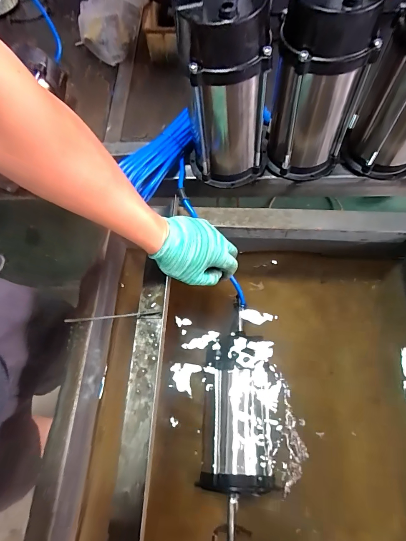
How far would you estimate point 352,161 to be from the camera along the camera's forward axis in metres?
0.566

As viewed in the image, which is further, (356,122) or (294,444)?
(356,122)

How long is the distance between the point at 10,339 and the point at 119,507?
309 mm

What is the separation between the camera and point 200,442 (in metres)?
0.483

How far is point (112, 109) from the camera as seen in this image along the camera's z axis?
0.704 metres

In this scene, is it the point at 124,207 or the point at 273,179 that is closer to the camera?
the point at 124,207

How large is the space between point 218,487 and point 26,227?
1.443 m

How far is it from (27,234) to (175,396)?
1306 mm

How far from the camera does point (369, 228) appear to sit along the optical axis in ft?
1.701

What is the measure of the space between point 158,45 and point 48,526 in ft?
2.849

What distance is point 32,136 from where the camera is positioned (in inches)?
10.64

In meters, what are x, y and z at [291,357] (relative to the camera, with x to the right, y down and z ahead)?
(0.178, 0.179, 0.601)

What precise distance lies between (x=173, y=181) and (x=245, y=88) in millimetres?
218

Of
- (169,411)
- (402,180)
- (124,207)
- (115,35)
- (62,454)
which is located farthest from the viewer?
(115,35)

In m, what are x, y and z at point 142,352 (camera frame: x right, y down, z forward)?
(-0.089, 0.126, 0.458)

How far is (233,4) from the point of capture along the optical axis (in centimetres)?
35.7

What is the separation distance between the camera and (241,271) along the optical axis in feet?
2.124

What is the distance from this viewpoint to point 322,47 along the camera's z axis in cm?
39.0

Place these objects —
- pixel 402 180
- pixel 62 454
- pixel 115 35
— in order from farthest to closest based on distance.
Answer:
1. pixel 115 35
2. pixel 402 180
3. pixel 62 454

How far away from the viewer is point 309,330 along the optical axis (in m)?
0.625

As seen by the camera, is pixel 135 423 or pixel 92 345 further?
pixel 92 345

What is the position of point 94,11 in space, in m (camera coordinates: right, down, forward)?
(-0.253, -0.603, 0.786)

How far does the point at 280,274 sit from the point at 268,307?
74mm
